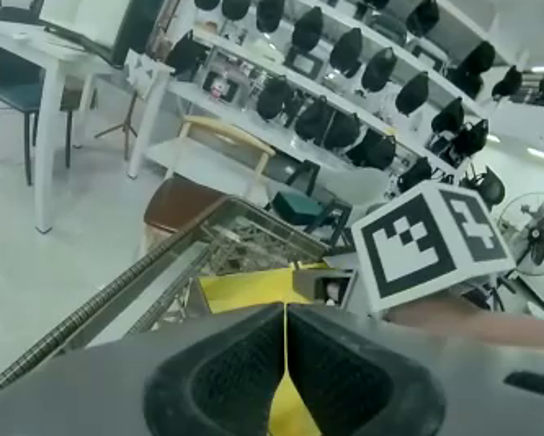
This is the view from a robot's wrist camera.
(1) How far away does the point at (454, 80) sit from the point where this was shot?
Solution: approx. 46.3 in
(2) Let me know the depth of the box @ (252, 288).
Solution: approx. 12.7 in
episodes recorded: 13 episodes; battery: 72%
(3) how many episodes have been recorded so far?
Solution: 13 episodes have been recorded so far.
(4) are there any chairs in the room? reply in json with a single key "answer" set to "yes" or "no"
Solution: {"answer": "yes"}
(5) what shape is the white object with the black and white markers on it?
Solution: it's shaped like a cube.
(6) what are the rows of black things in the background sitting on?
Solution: they're sitting on white shelves.
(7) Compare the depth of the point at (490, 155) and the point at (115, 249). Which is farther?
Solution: the point at (490, 155)
